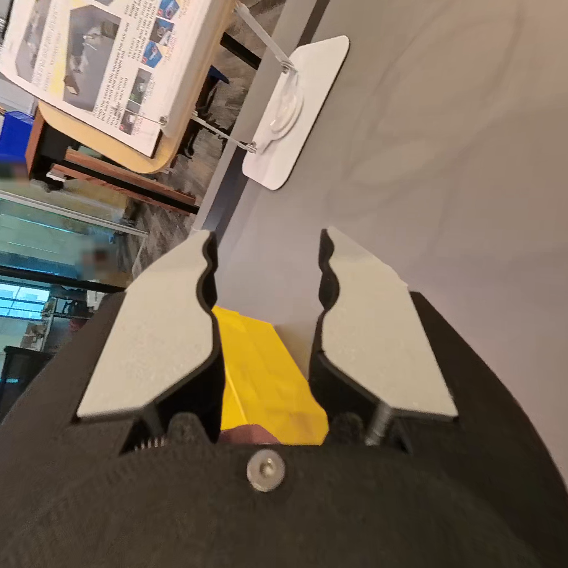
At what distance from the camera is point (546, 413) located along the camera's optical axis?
188 mm

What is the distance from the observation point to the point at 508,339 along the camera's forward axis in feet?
0.675

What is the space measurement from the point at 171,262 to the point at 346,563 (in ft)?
0.280

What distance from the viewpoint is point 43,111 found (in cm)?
40.3

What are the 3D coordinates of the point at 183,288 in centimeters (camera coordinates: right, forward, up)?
(-3.1, 9.1, 0.0)

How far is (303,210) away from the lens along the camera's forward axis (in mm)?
394

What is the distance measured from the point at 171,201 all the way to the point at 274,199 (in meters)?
1.782

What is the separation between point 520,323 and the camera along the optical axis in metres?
0.202

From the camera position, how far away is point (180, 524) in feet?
0.152

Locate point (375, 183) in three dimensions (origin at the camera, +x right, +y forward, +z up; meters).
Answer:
(0.091, 0.310, 0.106)

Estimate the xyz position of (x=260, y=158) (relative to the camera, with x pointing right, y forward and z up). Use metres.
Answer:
(-0.042, 0.506, 0.220)

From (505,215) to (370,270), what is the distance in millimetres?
176

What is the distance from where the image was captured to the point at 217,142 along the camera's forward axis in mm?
2724

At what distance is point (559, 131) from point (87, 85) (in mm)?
507

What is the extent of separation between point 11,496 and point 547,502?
0.085 m

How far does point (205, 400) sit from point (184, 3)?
0.451 m

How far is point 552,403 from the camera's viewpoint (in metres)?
0.187

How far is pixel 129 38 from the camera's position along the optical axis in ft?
1.158
